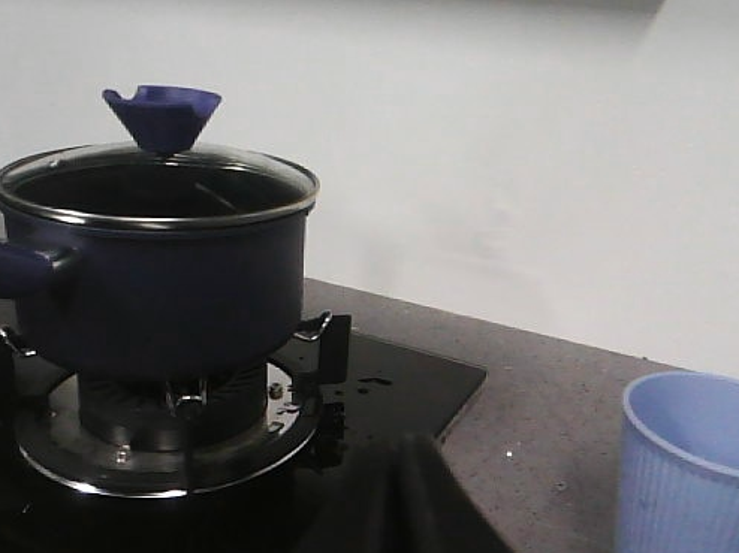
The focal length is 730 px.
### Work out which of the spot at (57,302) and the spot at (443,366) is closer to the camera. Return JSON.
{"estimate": "spot at (57,302)"}

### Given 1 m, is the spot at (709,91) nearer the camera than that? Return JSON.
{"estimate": true}

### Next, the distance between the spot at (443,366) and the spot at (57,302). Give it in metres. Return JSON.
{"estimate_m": 0.277}

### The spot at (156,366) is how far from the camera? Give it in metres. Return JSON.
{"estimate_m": 0.368}

